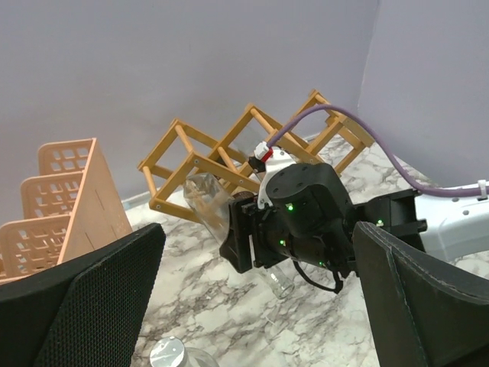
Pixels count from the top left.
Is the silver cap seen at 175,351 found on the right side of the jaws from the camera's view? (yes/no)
No.
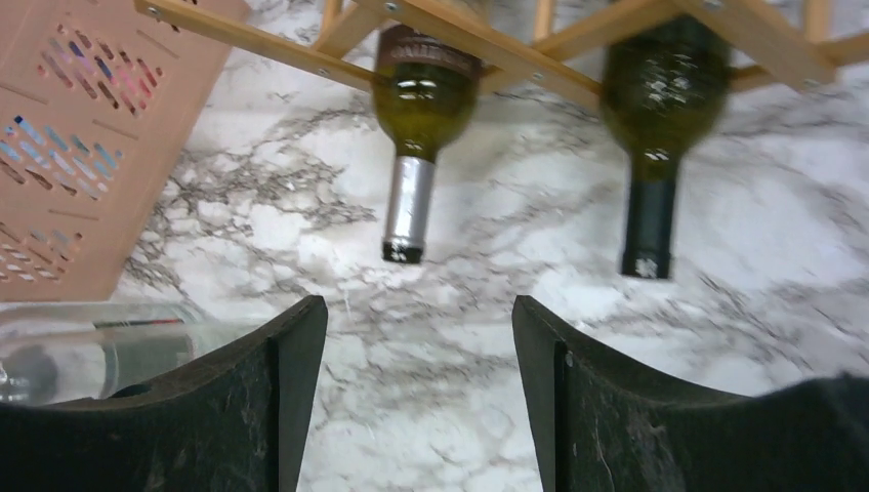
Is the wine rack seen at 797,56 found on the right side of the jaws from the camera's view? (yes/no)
Yes.
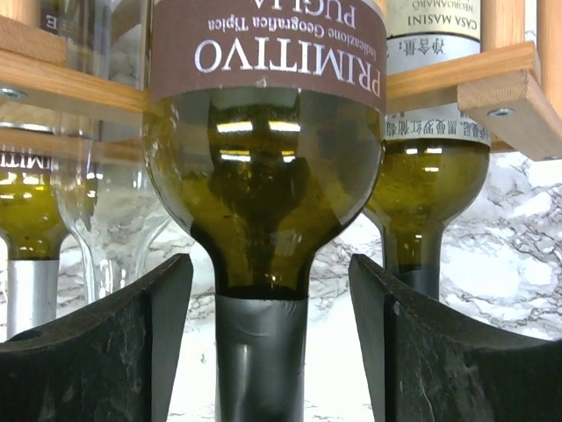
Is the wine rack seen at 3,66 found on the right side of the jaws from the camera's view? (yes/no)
No.
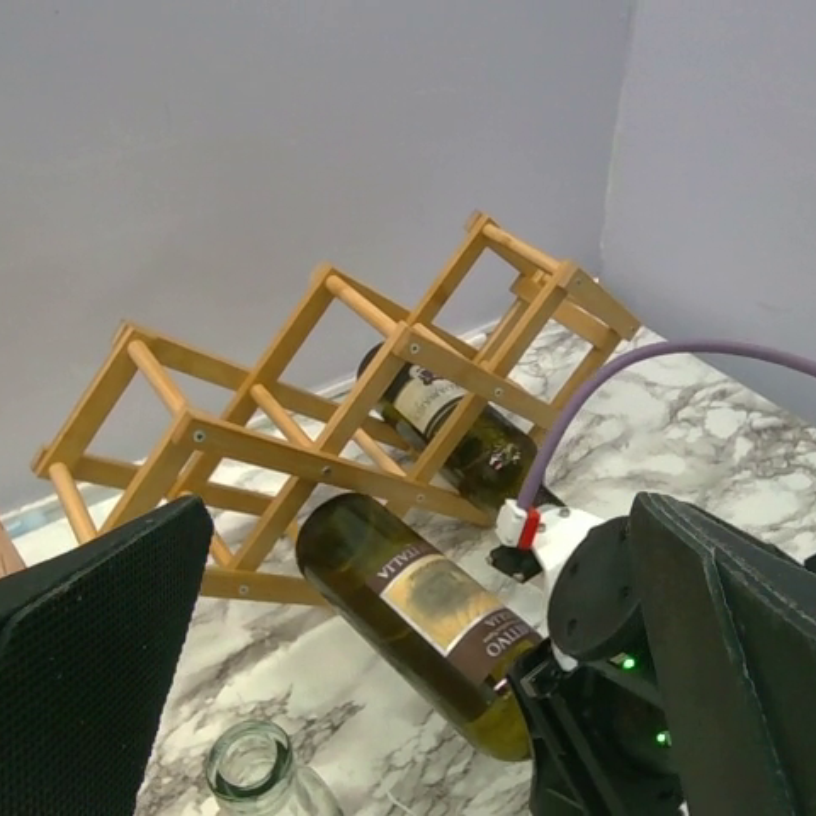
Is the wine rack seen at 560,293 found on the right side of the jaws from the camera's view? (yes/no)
Yes.
